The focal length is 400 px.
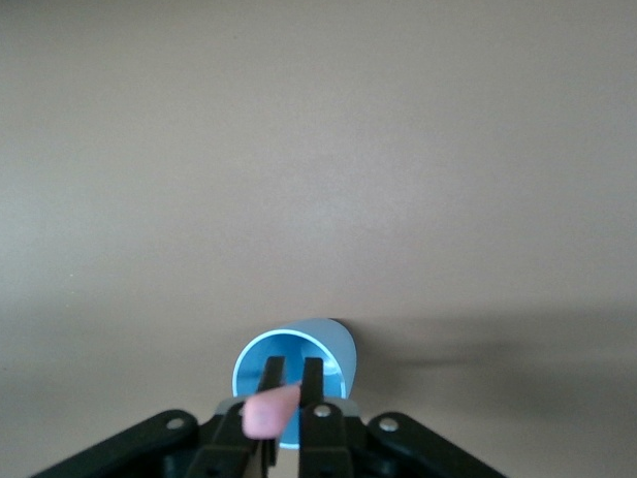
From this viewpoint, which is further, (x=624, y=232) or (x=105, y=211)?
(x=105, y=211)

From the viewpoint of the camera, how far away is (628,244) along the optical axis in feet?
0.980

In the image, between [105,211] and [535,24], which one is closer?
[535,24]

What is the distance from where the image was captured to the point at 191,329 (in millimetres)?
399

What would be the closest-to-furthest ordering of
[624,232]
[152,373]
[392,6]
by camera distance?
[624,232] < [392,6] < [152,373]

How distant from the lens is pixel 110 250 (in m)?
0.424

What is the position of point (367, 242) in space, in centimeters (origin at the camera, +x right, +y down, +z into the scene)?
(4.3, 0.3, 35.3)

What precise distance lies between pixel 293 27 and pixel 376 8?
0.077 meters

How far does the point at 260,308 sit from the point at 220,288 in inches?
1.80

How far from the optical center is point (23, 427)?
45.8 cm

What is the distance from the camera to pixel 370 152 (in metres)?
0.351

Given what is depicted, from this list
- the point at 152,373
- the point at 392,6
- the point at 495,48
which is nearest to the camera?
the point at 495,48

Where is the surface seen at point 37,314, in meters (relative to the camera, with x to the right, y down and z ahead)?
(-0.318, 0.085, 0.451)

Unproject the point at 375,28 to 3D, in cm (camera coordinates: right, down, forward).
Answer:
(5.0, -18.6, 34.8)

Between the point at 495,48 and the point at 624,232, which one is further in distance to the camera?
the point at 495,48

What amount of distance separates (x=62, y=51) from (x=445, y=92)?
0.411 meters

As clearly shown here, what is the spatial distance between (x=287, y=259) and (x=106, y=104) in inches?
10.22

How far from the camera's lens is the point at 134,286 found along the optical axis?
417 mm

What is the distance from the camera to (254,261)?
0.381 meters

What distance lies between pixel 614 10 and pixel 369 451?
0.368 m

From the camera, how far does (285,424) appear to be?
0.118 metres

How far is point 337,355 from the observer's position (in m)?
0.273

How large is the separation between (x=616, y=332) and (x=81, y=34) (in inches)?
22.94
